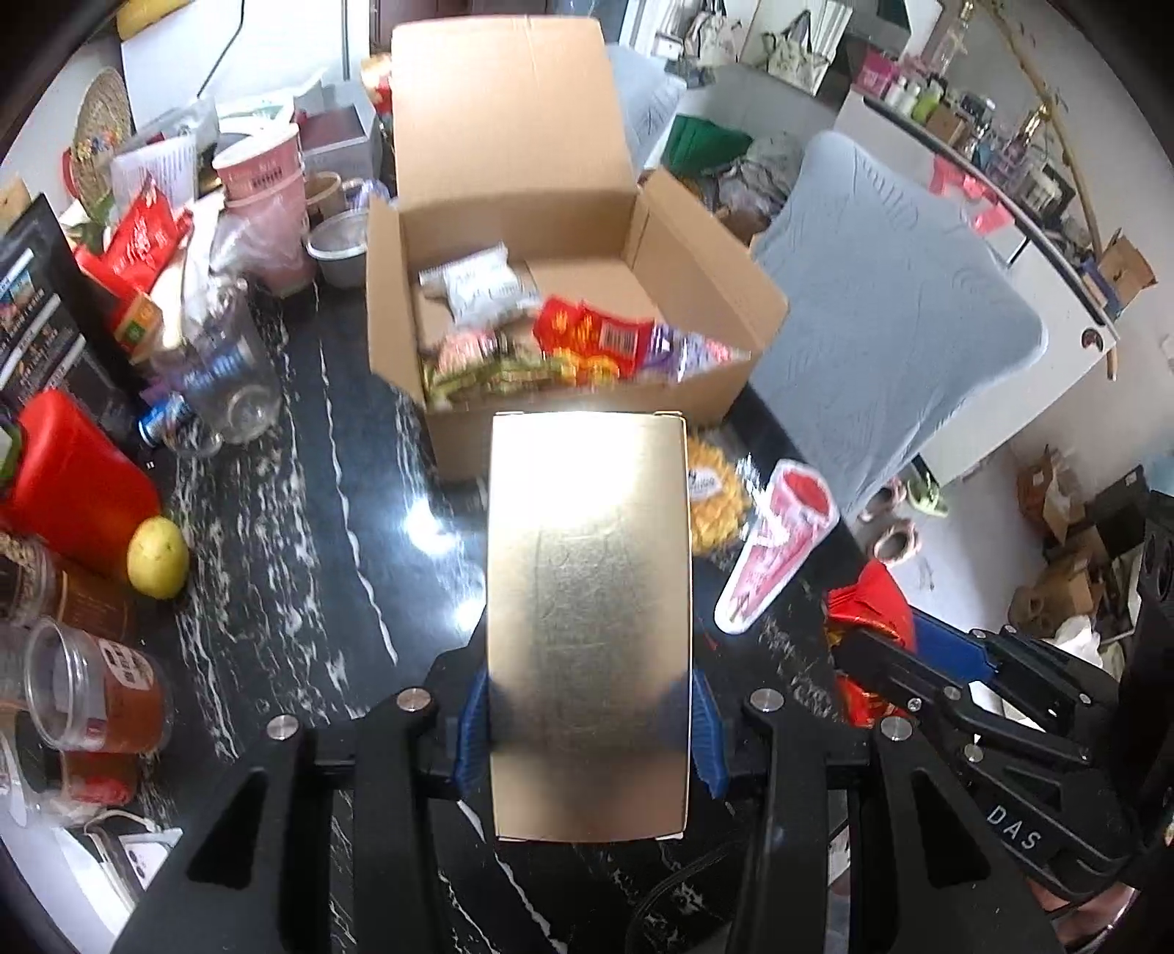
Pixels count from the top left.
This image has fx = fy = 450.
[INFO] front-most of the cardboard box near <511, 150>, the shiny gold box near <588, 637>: the shiny gold box
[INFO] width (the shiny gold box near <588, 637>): 4.2 centimeters
